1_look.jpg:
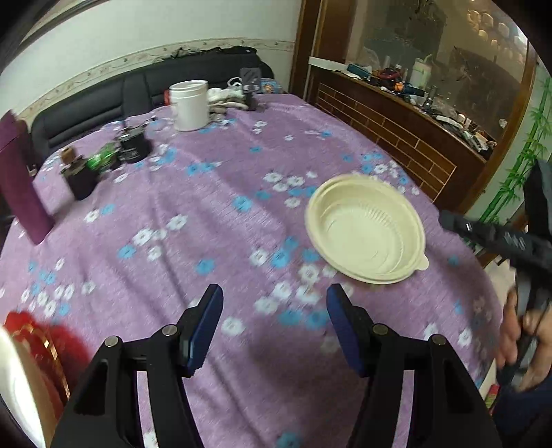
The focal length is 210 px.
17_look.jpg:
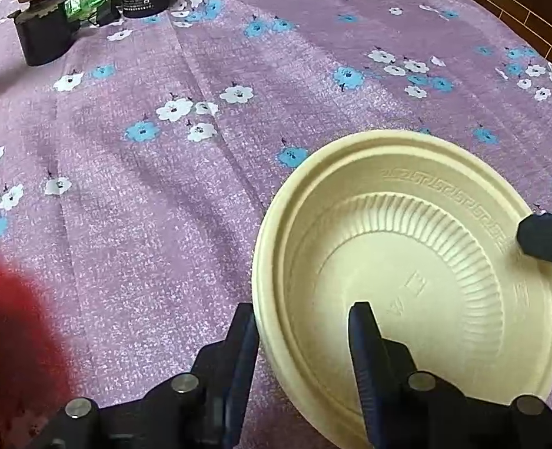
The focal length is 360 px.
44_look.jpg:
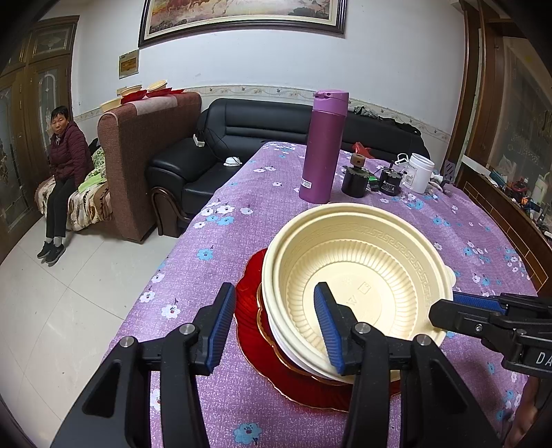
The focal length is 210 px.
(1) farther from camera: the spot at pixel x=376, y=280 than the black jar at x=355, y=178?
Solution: no
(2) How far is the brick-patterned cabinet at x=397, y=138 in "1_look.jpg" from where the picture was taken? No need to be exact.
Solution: 31 in
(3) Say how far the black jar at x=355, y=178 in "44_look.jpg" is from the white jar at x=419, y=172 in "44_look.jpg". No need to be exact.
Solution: 11 in
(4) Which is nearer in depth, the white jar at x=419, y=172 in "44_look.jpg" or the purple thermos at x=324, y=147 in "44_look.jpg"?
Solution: the purple thermos
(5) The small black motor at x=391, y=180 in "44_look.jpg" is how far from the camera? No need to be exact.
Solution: 19 in
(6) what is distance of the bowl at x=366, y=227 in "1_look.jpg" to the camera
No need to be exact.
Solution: 10 in
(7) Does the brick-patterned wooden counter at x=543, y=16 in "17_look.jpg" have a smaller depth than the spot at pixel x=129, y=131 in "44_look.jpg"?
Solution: yes
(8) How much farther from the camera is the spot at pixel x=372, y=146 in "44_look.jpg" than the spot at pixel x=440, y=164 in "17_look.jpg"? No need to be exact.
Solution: 49 in
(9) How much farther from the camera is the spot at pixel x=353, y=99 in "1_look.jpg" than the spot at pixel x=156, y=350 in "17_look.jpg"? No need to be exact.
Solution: 30 in
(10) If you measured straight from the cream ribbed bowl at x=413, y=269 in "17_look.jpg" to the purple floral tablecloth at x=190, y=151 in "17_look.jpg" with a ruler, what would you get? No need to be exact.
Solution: 6 in
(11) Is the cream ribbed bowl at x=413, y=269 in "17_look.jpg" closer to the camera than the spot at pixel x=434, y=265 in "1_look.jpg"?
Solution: yes
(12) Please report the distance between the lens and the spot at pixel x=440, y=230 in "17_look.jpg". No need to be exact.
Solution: 6 in
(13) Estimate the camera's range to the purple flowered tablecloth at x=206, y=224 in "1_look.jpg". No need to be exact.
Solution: 10 in
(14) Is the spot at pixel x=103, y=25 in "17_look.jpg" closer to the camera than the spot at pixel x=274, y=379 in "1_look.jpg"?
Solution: no
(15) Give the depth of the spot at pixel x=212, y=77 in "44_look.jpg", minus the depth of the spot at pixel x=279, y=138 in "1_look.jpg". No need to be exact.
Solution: 41 in
